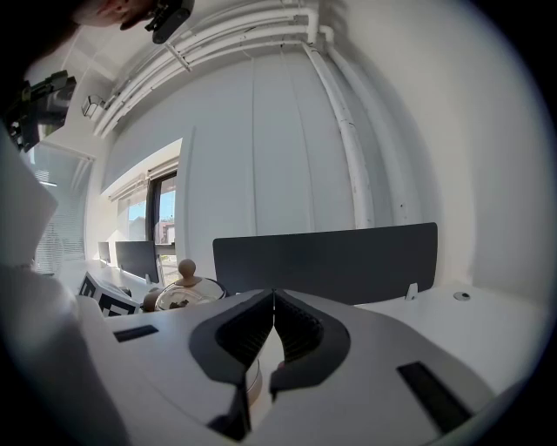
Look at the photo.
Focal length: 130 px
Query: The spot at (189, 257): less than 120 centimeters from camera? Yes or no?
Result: Yes
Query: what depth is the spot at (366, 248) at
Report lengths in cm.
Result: Approx. 33.5 centimeters
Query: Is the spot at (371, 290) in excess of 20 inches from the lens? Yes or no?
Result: No
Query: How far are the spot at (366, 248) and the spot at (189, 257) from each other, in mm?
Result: Approx. 893 millimeters
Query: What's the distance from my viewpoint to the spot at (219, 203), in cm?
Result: Approx. 70.1 centimeters
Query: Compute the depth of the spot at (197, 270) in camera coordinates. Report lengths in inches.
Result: Approx. 27.7 inches
